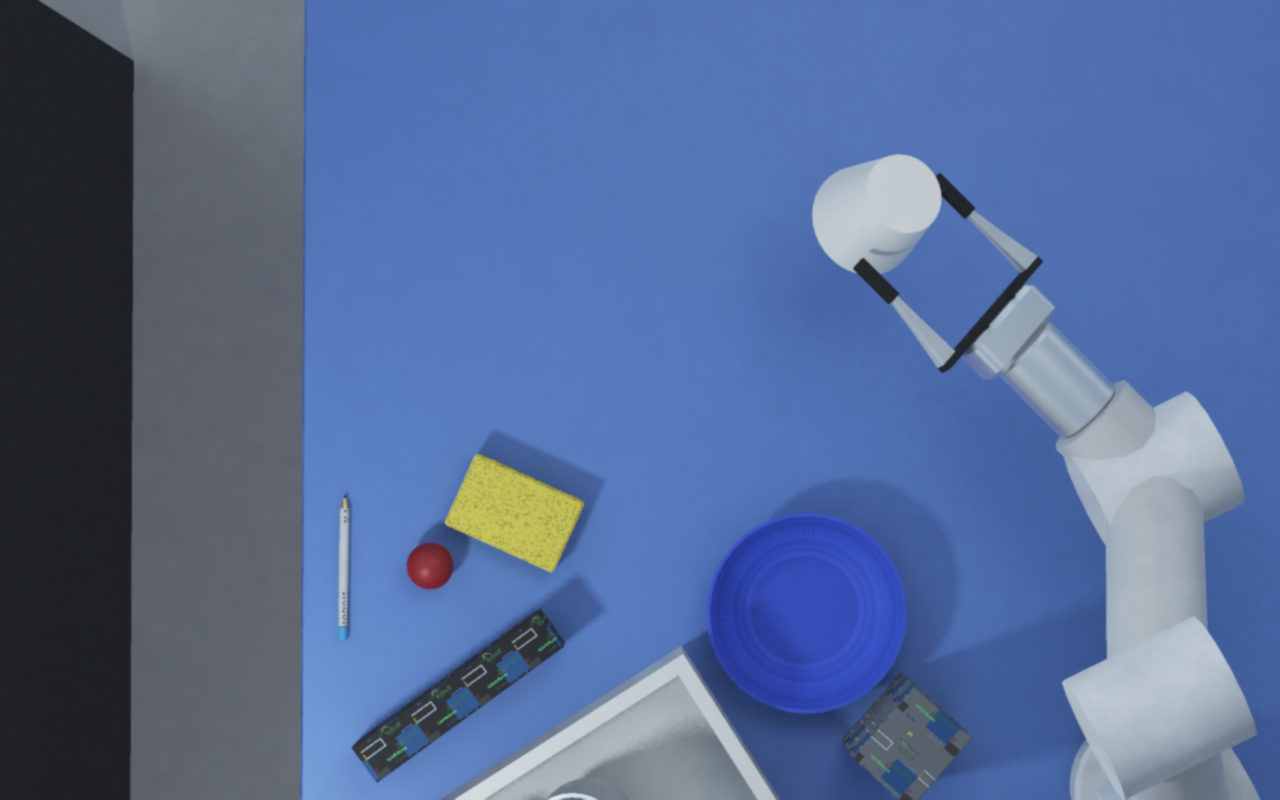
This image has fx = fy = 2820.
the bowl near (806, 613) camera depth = 2.39 m.
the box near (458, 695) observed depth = 2.34 m.
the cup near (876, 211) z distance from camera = 2.12 m.
